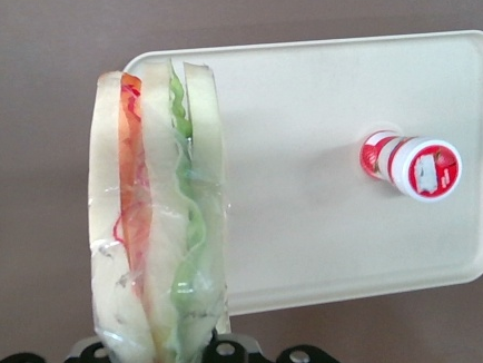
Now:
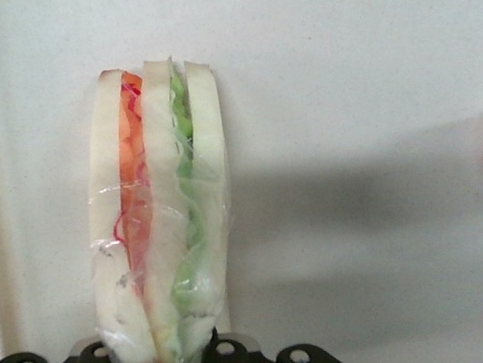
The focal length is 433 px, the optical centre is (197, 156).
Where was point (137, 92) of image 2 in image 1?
moved
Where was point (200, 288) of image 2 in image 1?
moved
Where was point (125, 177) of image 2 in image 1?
moved
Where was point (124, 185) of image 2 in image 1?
moved
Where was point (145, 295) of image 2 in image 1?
moved
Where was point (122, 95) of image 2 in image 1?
moved
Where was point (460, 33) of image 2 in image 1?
[350, 105]
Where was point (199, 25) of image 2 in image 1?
[236, 98]
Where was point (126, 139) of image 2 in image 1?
moved
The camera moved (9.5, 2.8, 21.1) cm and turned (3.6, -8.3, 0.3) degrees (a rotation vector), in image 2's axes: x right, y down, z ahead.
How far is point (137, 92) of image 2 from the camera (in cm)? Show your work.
Match in image 1: it moved, so can't triangulate
Depth by eye ≈ 17.2 cm
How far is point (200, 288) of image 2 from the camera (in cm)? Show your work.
Match in image 1: it moved, so can't triangulate
Depth by eye ≈ 12.0 cm
